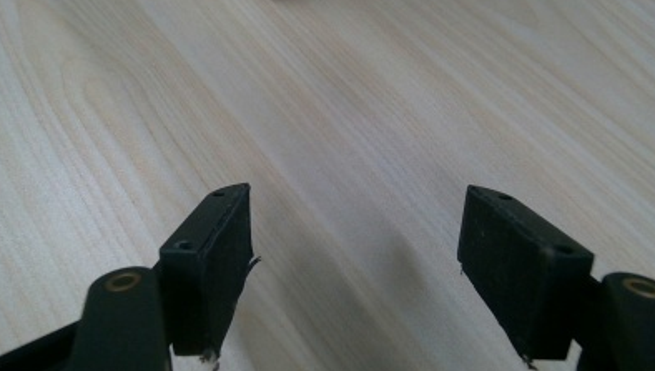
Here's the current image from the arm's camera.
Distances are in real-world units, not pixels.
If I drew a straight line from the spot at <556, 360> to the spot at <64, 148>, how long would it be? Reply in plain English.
Just about 16.0 centimeters.

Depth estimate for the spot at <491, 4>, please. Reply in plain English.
I'd say 16.5 centimeters.

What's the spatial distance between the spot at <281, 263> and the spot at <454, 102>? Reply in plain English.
About 9.4 centimeters apart.

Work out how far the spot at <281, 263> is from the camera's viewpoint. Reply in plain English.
Close to 12.3 centimeters.

